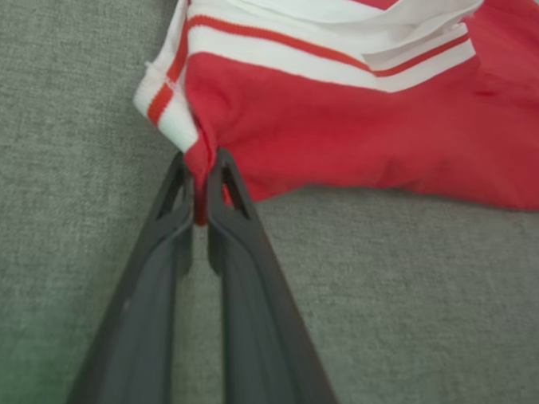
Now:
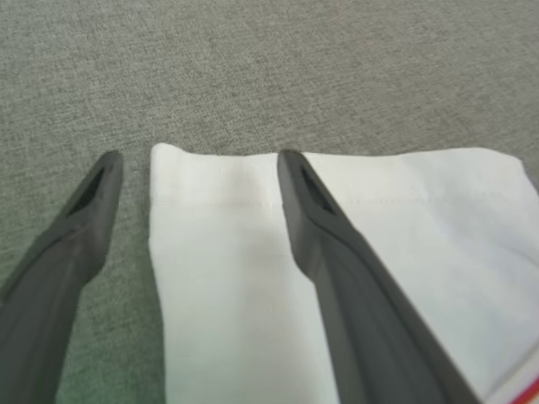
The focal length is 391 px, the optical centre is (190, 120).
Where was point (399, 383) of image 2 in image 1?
on the gripper
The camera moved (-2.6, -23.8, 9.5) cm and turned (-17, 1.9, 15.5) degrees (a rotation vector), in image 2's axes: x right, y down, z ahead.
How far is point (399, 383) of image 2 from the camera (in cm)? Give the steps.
Match in image 1: it moves with the camera, so can't triangulate
Estimated depth: about 5.2 cm
